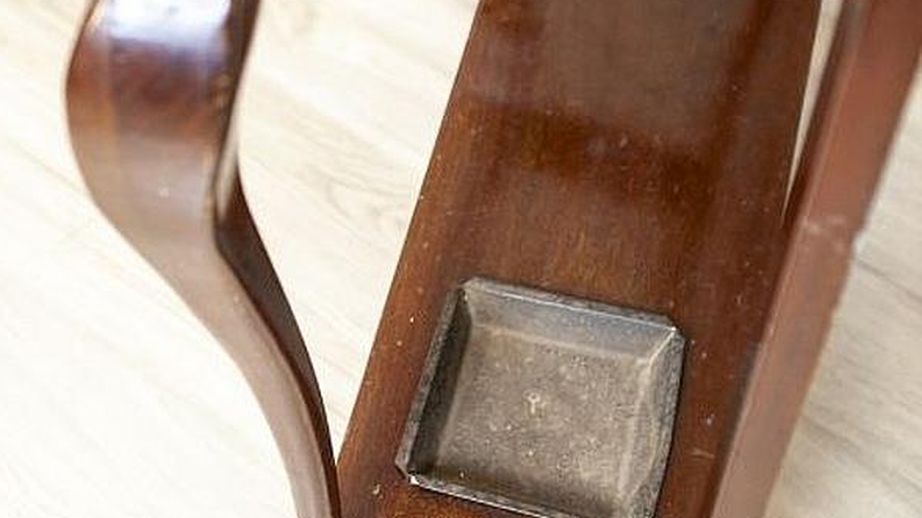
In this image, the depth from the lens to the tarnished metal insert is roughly 1.5 m.
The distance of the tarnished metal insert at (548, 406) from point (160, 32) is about 0.5 m.
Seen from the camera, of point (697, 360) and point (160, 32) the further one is point (697, 360).
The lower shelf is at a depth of 1.6 m.
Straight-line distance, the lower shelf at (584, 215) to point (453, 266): 0.1 m.
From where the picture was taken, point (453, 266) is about 1.6 m away.
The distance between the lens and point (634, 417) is 1.5 m.
